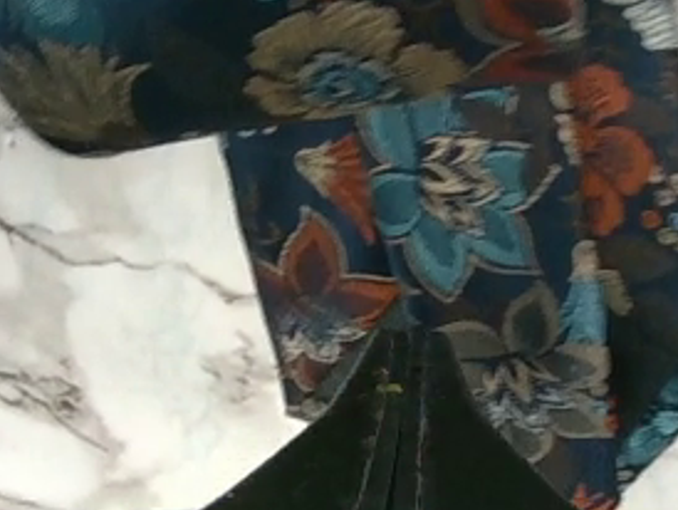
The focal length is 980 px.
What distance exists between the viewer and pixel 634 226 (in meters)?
0.146

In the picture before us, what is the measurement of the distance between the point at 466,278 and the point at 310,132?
34mm

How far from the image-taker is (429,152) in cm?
14.4

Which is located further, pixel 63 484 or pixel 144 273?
pixel 63 484

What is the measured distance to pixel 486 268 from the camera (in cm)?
15.1

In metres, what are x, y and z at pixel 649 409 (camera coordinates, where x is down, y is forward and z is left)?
(0.026, 0.160, -0.052)

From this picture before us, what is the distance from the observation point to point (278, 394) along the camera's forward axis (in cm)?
19.2

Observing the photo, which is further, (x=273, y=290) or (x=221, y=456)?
(x=221, y=456)

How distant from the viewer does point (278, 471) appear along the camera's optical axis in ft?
0.308

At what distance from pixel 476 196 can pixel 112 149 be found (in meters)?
0.055

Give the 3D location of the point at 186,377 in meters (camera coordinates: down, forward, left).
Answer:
(0.024, 0.196, 0.029)

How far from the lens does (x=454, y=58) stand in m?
0.101

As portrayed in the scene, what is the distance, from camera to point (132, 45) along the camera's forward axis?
10.2 cm

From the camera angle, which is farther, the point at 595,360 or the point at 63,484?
the point at 63,484

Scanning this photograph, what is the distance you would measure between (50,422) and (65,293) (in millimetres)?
34

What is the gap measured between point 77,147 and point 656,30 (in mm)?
82

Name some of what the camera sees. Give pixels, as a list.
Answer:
- tie (397, 122)

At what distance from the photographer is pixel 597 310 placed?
0.495 ft
